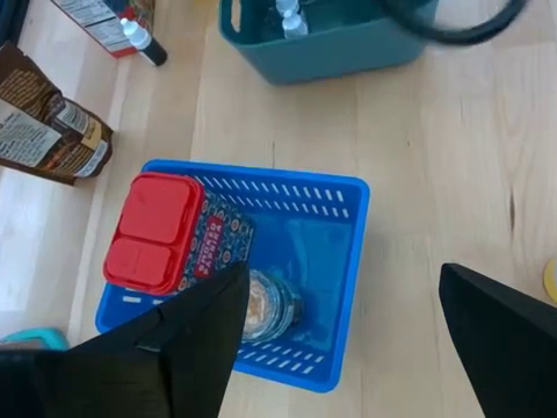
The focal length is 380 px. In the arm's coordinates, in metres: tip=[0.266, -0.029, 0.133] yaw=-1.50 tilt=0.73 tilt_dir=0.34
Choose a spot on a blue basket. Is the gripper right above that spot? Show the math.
Blue basket: at (328, 233)
Going straight down, the gripper lands at: (378, 316)
Offset right in the picture ~ -0.030 m
Offset up in the picture ~ 0.056 m
Picture right, in the arm's axes = (cos(yaw), sin(yaw)) = (cos(-1.50), sin(-1.50)) = (0.071, -0.997)
Picture up, in the arm's axes = (-sin(yaw), cos(yaw)) = (0.997, 0.071)
Move = offset right * picture right + offset up * picture up = -0.030 * (0.071, -0.997) + 0.056 * (0.997, 0.071) = (0.054, 0.034) m
New position = tip + move = (0.266, -0.029) + (0.054, 0.034) = (0.320, 0.005) m
Distance to move = sqrt(0.054**2 + 0.034**2) = 0.064 m
Lined up (within 0.02 m)? 0.064 >= 0.02, so no
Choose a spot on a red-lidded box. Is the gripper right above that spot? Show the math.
Red-lidded box: at (160, 230)
Going straight down, the gripper lands at: (378, 316)
Offset right in the picture ~ -0.106 m
Offset up in the picture ~ 0.041 m
Picture right, in the arm's axes = (cos(yaw), sin(yaw)) = (cos(-1.50), sin(-1.50)) = (0.071, -0.997)
Picture up, in the arm's axes = (-sin(yaw), cos(yaw)) = (0.997, 0.071)
Move = offset right * picture right + offset up * picture up = -0.106 * (0.071, -0.997) + 0.041 * (0.997, 0.071) = (0.033, 0.109) m
New position = tip + move = (0.266, -0.029) + (0.033, 0.109) = (0.299, 0.080) m
Distance to move = sqrt(0.033**2 + 0.109**2) = 0.114 m
Lined up (within 0.02 m)? 0.114 >= 0.02, so no
